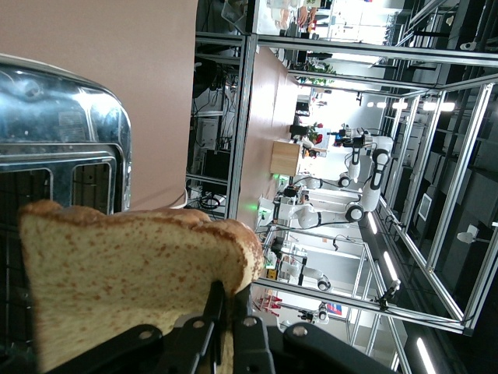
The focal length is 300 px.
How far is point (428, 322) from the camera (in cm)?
133.2
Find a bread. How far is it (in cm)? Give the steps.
Position in the image: (107, 274)
Endpoints: (31, 287), (261, 255)
Size in the image = √((261 − 31)² + (287 − 255)²) = 232 px
True size ≈ 12.8 cm
Distance = focal length × true size ÷ size in the image = 300 × 12.8 ÷ 232 = 16.6 cm
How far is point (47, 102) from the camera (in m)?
0.159
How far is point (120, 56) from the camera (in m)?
0.466
